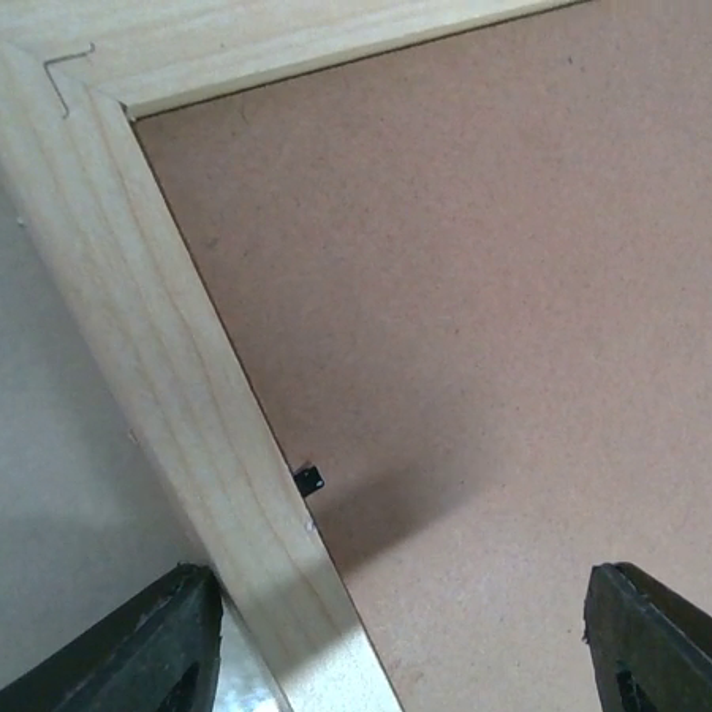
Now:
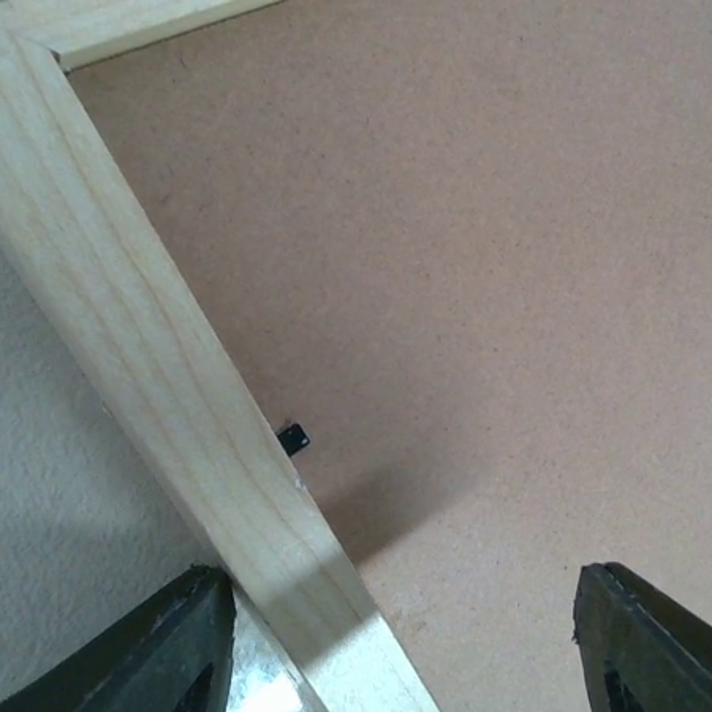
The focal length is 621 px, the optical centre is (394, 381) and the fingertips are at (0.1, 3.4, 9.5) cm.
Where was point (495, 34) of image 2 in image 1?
[543, 104]
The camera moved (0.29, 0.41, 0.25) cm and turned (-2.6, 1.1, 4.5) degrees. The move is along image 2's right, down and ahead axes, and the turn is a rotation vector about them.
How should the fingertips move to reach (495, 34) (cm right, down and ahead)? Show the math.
Match in image 1: (543, 104)
Lens distortion: small, but the shift is too small to rely on once the turn is undone
Depth ≈ 12.5 cm
Right of the camera = (x − centre x) × depth / focal length = (495 − 394) × 12.5 / 621 = 2.0 cm
Down from the camera = (y − centre y) × depth / focal length = (34 − 381) × 12.5 / 621 = -7.0 cm
Offset = (right, down, depth) − fingertips = (2.0, -7.0, 12.5) − (0.1, 3.4, 9.5) = (1.9, -10.4, 3.0) cm
Between the fingers? no
